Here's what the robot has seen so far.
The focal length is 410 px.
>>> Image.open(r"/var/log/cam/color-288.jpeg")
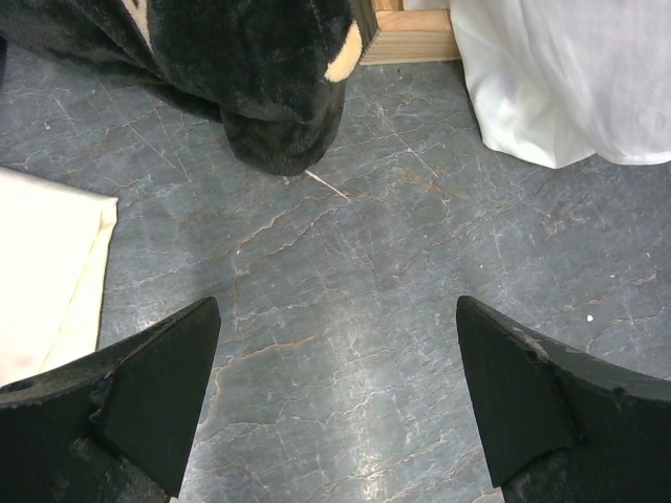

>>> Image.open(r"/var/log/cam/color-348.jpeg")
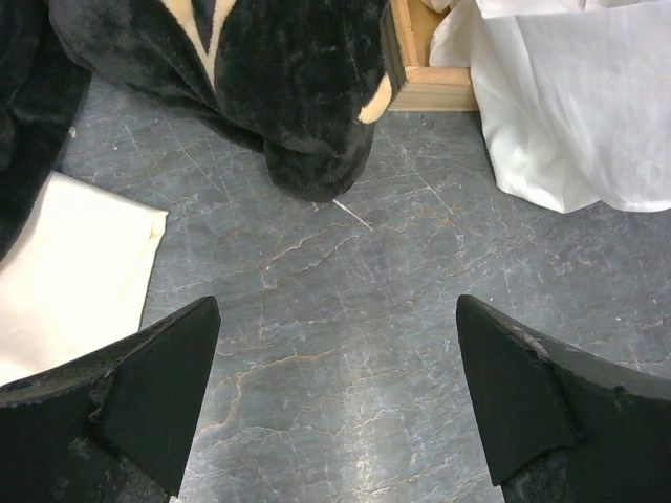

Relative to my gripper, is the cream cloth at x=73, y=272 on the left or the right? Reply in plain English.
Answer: Confirmed: left.
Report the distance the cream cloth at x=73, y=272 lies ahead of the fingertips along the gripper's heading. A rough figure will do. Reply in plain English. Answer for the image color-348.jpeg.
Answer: Around 102 mm to go.
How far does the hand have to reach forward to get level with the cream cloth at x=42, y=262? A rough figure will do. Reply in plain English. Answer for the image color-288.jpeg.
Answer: Approximately 89 mm.
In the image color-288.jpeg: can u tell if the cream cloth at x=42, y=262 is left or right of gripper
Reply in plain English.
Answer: Confirmed: left.
